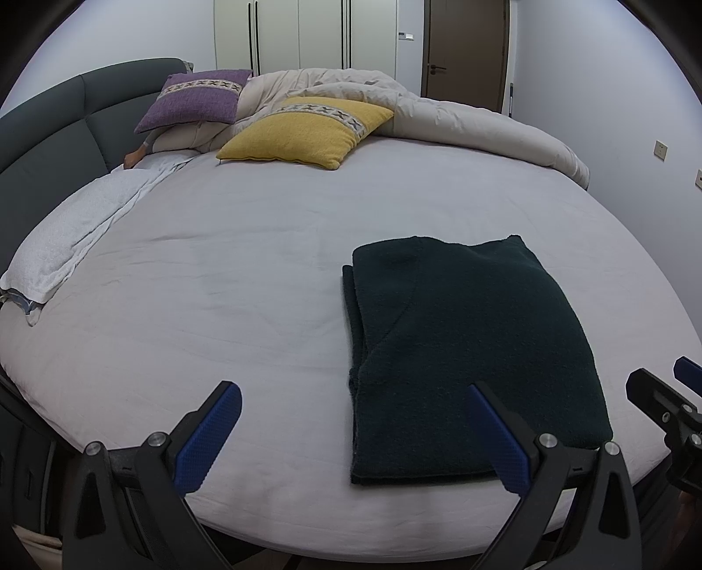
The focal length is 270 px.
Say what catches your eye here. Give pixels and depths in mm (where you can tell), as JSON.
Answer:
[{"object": "white bed sheet", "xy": [246, 281], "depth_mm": 308}, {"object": "dark green knit garment", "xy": [470, 351], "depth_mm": 202}, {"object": "white towel", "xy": [75, 237]}, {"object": "purple pillow", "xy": [198, 101], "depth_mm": 618}, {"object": "yellow pillow", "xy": [307, 132], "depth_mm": 570}, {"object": "beige duvet", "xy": [461, 119], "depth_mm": 666}]

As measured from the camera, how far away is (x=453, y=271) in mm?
266

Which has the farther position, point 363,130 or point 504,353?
point 363,130

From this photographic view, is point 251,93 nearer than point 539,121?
Yes

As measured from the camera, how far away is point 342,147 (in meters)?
0.577

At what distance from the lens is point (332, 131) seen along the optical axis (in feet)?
1.889

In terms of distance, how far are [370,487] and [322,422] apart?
65mm

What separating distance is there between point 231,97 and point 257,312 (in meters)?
0.936

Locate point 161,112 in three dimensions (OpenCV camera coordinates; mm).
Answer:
(-687, -680, 591)

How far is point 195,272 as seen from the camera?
0.323 meters

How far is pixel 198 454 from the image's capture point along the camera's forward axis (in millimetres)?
65

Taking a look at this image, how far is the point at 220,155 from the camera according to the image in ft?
2.157

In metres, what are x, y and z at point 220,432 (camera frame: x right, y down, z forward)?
(-0.050, 0.050, 0.083)

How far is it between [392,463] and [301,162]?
66.3cm

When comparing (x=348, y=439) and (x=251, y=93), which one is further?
(x=251, y=93)

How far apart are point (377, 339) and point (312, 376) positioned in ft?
0.214

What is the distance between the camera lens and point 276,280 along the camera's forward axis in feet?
1.007

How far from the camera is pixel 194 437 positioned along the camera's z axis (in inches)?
2.60
